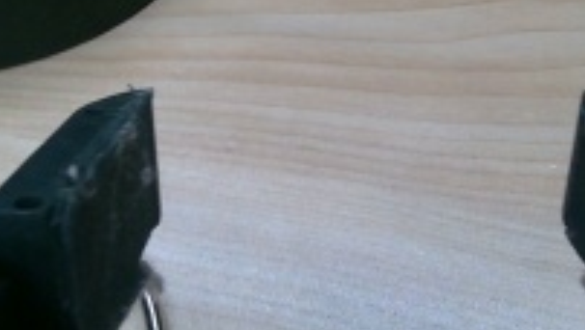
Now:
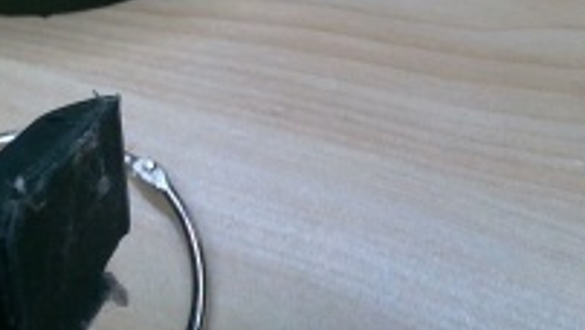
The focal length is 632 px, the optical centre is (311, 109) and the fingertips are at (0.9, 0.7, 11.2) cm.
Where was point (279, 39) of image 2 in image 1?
[228, 73]
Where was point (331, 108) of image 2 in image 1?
[288, 138]
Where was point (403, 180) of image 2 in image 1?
[371, 205]
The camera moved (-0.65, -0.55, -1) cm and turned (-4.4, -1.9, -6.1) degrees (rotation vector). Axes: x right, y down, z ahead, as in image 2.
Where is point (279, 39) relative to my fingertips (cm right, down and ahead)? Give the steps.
Same point in image 1: (228, 73)
Lens distortion: small
Without the rotation = (228, 73) rotated by (4.4, 1.9, 6.1) degrees = (256, 17)
Parallax in x = 256 - 279 = -23 px
Pixels from centre = 256 - 311 = -55 px
Depth = (focal length · move right - pixels from centre · move ahead) / parallax = (632 · (-0.65) - (-55) · (-1)) / (-23) = (-410.8 - 55) / (-23) = -465.8 / (-23) = 20.3 cm
Right of the camera = (x - centre x) · depth / focal length = (279 - 311) · 20.3 / 632 = -1.0 cm
Down from the camera = (y - centre y) · depth / focal length = (39 - 109) · 20.3 / 632 = -2.2 cm
Offset = (right, down, depth) - fingertips = (-1.0, -2.2, 20.3) - (0.9, 0.7, 11.2) = (-1.9, -2.9, 9.1) cm
Between the fingers? no
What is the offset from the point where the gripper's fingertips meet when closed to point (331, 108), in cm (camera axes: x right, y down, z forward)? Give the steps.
Same point in image 1: (288, 138)
Lens distortion: small
Without the rotation = (288, 138) rotated by (4.4, 1.9, 6.1) degrees = (309, 88)
Parallax in x = 309 - 331 = -22 px
Pixels from centre = 309 - 311 = -2 px
Depth = (focal length · move right - pixels from centre · move ahead) / parallax = (632 · (-0.65) - (-2) · (-1)) / (-22) = (-410.8 - 2) / (-22) = -412.8 / (-22) = 18.8 cm
Right of the camera = (x - centre x) · depth / focal length = (331 - 311) · 18.8 / 632 = 0.6 cm
Down from the camera = (y - centre y) · depth / focal length = (108 - 109) · 18.8 / 632 = 0.0 cm
Offset = (right, down, depth) - fingertips = (0.6, 0.0, 18.8) - (0.9, 0.7, 11.2) = (-0.3, -0.7, 7.6) cm
Between the fingers? no
